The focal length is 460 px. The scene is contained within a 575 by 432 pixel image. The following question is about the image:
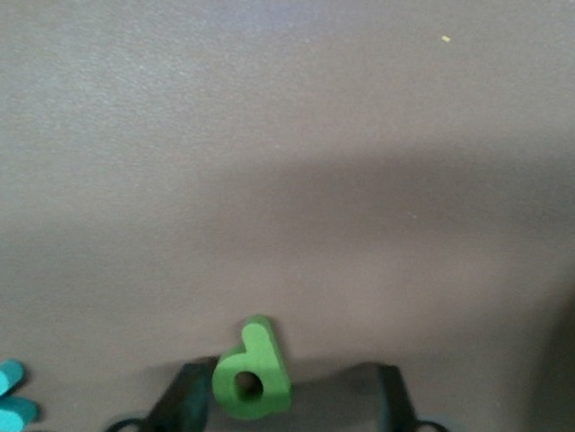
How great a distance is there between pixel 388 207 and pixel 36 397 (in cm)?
13.9

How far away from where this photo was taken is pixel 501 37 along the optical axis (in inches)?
5.27

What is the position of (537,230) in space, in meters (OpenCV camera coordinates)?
(0.080, 0.005, 0.142)

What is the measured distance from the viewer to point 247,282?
15.4 centimetres

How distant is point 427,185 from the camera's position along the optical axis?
0.470 ft

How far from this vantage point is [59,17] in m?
0.145

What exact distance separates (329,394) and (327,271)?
0.044m

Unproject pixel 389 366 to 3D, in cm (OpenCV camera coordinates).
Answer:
(3.4, 5.0, 14.8)

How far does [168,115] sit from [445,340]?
0.116m

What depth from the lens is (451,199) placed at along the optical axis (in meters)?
0.143

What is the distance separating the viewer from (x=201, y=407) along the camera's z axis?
0.504ft

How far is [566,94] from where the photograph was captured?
0.135 meters

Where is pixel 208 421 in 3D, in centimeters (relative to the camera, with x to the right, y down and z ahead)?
(-2.8, 7.3, 16.4)

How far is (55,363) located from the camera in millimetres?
165

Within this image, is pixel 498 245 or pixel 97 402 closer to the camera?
pixel 498 245

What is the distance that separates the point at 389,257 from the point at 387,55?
6.3 cm

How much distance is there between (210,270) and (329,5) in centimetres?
9.1

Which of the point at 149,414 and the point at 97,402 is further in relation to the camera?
the point at 97,402

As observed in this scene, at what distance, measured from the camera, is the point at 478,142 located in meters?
0.139

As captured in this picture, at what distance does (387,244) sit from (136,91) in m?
0.092
